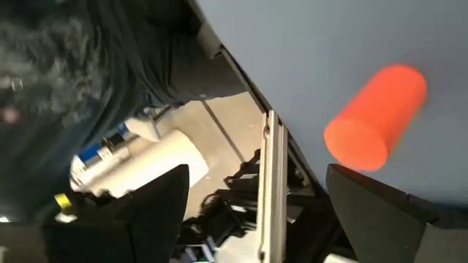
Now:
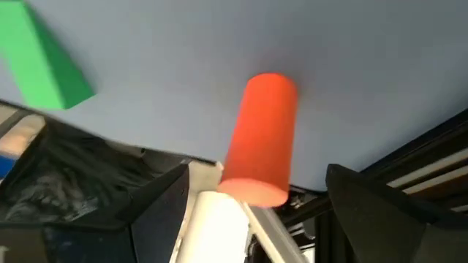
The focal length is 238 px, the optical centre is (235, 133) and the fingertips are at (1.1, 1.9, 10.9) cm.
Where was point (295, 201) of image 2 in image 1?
[304, 181]
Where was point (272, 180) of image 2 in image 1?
[384, 137]
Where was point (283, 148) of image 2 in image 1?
[399, 126]
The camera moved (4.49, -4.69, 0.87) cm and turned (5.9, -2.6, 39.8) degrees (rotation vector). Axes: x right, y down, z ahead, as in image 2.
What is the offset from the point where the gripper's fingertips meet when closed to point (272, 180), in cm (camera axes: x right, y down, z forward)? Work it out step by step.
In image 1: (384, 137)
Lens distortion: small
Without the rotation = (384, 137) rotated by (-5.9, 2.6, -39.8) degrees = (372, 59)
Disparity in y = 59 - 180 = -121 px
Pixels from centre = 59 - 133 = -74 px
Depth = (focal length * move down - pixels from centre * move ahead) / disparity = (238 * (-4.69) - (-74) * 0.87) / (-121) = (-1116.22 - (-64.38)) / (-121) = -1051.84 / (-121) = 8.7 cm
Right of the camera = (x - centre x) * depth / focal length = (272 - 235) * 8.7 / 238 = 1.4 cm
Down from the camera = (y - centre y) * depth / focal length = (180 - 133) * 8.7 / 238 = 1.7 cm
Offset = (right, down, depth) - fingertips = (1.4, 1.7, 8.7) - (1.1, 1.9, 10.9) = (0.3, -0.2, -2.2) cm
Would the fingertips close on that exact spot? yes
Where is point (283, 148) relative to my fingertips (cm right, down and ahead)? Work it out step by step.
In image 1: (399, 126)
Lens distortion: small
Without the rotation = (399, 126) rotated by (-5.9, 2.6, -39.8) degrees = (376, 41)
Disparity in y = 41 - 148 = -107 px
Pixels from centre = 41 - 133 = -92 px
Depth = (focal length * move down - pixels from centre * move ahead) / disparity = (238 * (-4.69) - (-92) * 0.87) / (-107) = (-1116.22 - (-80.04)) / (-107) = -1036.18 / (-107) = 9.7 cm
Right of the camera = (x - centre x) * depth / focal length = (283 - 235) * 9.7 / 238 = 2.0 cm
Down from the camera = (y - centre y) * depth / focal length = (148 - 133) * 9.7 / 238 = 0.6 cm
Offset = (right, down, depth) - fingertips = (2.0, 0.6, 9.7) - (1.1, 1.9, 10.9) = (0.9, -1.3, -1.2) cm
Would the fingertips close on that exact spot? maybe
